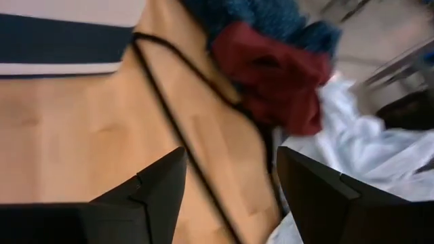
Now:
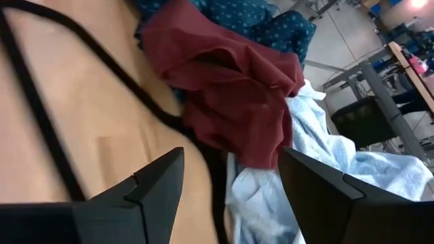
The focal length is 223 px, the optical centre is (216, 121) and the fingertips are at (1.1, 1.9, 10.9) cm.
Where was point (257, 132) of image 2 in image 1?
[296, 111]
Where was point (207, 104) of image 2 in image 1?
[260, 93]
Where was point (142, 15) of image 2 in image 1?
[209, 34]
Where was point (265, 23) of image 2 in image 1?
[299, 32]
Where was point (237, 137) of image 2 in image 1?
[281, 115]
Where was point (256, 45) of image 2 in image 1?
[293, 50]
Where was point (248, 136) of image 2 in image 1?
[289, 115]
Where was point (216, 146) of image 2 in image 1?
[267, 121]
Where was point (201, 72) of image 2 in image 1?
[255, 71]
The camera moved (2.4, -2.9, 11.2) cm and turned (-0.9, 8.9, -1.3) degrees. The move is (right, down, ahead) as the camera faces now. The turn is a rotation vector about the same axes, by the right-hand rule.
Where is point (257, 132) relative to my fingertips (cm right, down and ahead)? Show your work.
Match in image 1: (296, 111)
Lens distortion: small
Corrected for the turn = (296, 111) rotated by (0.9, -8.9, 1.3) degrees = (259, 109)
Parallax in y = 109 - 132 = -23 px
Pixels from centre = 109 - 121 = -12 px
Depth = (focal length * move down - pixels from centre * move ahead) / parallax = (223 * (-2.9) - (-12) * 11.2) / (-23) = (-646.7 - (-134.4)) / (-23) = -512.3 / (-23) = 22.3 cm
Right of the camera = (x - centre x) * depth / focal length = (257 - 216) * 22.3 / 223 = 4.1 cm
Down from the camera = (y - centre y) * depth / focal length = (132 - 121) * 22.3 / 223 = 1.1 cm
Offset = (right, down, depth) - fingertips = (4.1, 1.1, 22.3) - (1.1, 1.9, 10.9) = (3.0, -0.8, 11.4) cm
Would the fingertips close on that exact spot? no
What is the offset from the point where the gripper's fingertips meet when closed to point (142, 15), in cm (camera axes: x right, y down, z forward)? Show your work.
Match in image 1: (209, 34)
Lens distortion: small
Corrected for the turn = (209, 34) rotated by (0.9, -8.9, 1.3) degrees = (176, 28)
Parallax in x = 176 - 142 = 34 px
Pixels from centre = 176 - 216 = -40 px
Depth = (focal length * move right - pixels from centre * move ahead) / parallax = (223 * 2.4 - (-40) * 11.2) / 34 = (535.2 - (-448)) / 34 = 983.2 / 34 = 28.9 cm
Right of the camera ≈ -9.7 cm
Down from the camera ≈ -13.9 cm
Offset = (right, down, depth) - fingertips = (-9.7, -13.9, 28.9) - (1.1, 1.9, 10.9) = (-10.8, -15.8, 18.0) cm
Would the fingertips close on that exact spot? no
